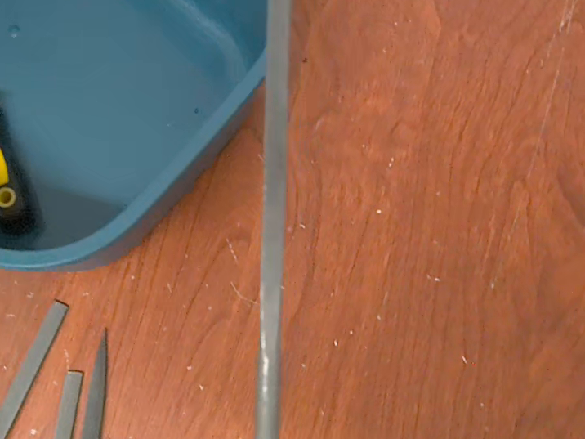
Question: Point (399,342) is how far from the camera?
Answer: roughly 26.0 centimeters

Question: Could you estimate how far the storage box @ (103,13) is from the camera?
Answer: roughly 27.9 centimeters

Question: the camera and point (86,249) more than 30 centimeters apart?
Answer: no

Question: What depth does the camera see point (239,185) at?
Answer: roughly 26.8 centimeters

